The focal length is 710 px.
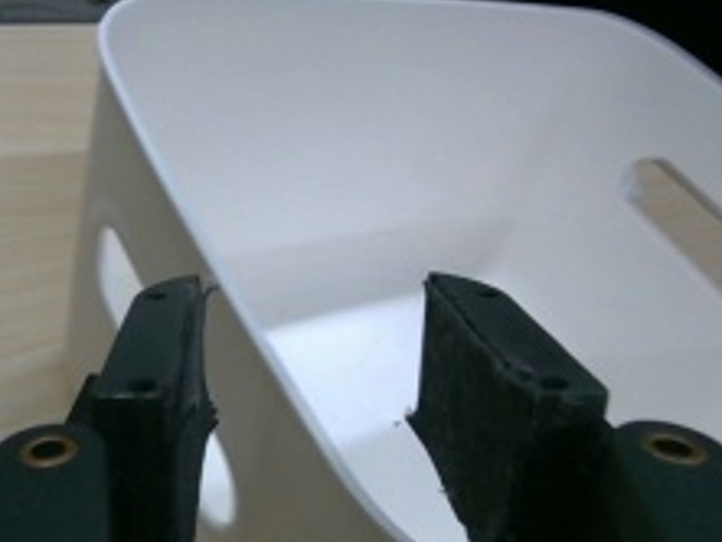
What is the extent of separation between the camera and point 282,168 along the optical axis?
27.9 cm

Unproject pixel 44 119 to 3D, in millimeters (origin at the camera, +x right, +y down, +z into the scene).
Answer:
(-167, -80, 355)

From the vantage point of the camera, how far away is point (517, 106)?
0.339 meters

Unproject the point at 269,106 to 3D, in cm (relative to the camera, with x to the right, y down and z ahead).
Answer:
(-3.4, -6.0, 25.8)

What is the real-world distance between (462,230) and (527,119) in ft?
0.197

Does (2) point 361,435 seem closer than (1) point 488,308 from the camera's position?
No

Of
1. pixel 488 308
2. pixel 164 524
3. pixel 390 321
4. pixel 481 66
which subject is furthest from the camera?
pixel 390 321

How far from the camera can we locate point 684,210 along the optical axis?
569 millimetres

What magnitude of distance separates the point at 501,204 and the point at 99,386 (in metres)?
0.316

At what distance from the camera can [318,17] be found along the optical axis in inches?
9.73

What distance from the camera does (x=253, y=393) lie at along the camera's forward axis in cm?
13.3

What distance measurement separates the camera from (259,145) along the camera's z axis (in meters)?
0.266

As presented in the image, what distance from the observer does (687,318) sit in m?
0.340

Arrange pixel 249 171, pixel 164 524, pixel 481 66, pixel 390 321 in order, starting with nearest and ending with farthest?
pixel 164 524
pixel 249 171
pixel 481 66
pixel 390 321

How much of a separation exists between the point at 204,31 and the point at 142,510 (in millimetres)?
185

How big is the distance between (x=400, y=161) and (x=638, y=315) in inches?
5.39

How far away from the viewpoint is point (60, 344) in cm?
27.2

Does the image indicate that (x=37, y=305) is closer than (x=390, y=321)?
Yes

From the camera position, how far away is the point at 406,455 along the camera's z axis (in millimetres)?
299

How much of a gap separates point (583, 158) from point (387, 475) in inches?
7.07

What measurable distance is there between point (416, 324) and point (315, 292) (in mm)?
56

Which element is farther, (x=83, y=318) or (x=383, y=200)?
(x=383, y=200)

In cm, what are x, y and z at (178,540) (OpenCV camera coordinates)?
(-2.0, 3.0, 7.6)
